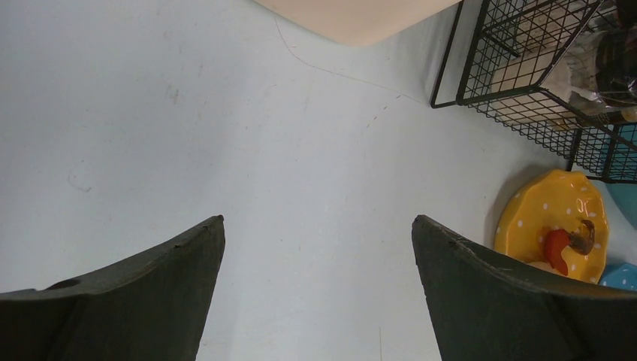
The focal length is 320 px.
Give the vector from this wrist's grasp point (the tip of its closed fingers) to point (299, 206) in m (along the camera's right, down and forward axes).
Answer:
(-0.018, 0.004, 0.144)

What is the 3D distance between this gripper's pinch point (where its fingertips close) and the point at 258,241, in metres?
0.146

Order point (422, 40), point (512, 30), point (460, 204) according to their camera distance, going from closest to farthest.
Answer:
1. point (512, 30)
2. point (422, 40)
3. point (460, 204)

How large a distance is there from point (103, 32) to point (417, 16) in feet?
0.734

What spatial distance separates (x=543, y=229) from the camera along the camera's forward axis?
407 mm

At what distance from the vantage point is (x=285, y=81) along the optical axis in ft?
0.923

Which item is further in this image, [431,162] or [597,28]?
[431,162]

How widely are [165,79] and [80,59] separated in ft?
0.183

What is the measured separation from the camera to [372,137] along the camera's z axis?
12.46 inches

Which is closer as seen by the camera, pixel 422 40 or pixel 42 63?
pixel 42 63

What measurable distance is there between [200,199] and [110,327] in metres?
0.201

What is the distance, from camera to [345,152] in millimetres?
307

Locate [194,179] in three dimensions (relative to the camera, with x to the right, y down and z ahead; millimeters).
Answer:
(-102, -1, 259)

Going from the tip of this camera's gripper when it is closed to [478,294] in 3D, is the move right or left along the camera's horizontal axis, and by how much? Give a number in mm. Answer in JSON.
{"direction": "right", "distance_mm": 44}

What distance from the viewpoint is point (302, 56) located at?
0.285 metres

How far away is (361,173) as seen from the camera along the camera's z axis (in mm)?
315

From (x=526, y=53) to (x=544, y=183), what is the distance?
0.593 ft

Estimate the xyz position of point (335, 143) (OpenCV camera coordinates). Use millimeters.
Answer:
(13, -35, 302)

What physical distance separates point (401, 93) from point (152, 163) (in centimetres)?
23.7

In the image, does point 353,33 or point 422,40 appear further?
point 422,40

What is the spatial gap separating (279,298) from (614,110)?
0.316 meters

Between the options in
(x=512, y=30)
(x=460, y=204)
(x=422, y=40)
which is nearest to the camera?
(x=512, y=30)

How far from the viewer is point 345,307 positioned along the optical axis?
31.8cm

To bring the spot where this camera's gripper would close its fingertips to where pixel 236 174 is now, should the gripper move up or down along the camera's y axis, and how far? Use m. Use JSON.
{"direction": "up", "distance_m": 0.024}

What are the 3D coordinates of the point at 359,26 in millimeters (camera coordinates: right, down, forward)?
(30, -119, 249)

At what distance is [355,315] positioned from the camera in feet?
1.060

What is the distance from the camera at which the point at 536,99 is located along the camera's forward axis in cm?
26.5
